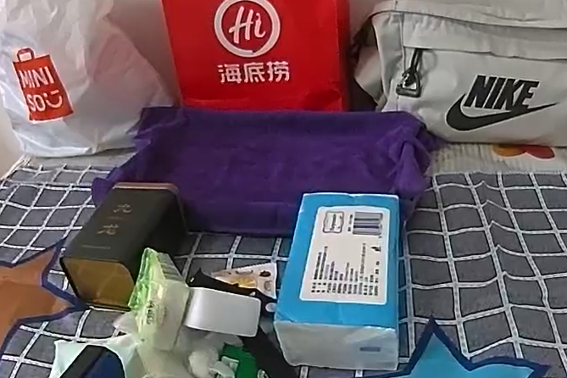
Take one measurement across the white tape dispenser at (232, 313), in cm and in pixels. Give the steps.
Real span ≈ 5.4 cm
Opposite edges: (187, 308), (260, 317)
Apparent span = sqrt((260 - 187)^2 + (317 - 308)^2) = 74 px
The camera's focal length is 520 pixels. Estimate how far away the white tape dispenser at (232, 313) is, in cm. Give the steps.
Distance = focal length * real span / apparent span = 520 * 5.4 / 74 = 37.9 cm
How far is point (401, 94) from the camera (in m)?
0.658
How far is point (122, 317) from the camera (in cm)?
40.3
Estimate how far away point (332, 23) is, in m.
0.617
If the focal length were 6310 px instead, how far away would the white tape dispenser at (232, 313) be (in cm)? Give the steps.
Distance = focal length * real span / apparent span = 6310 * 5.4 / 74 = 460.5 cm
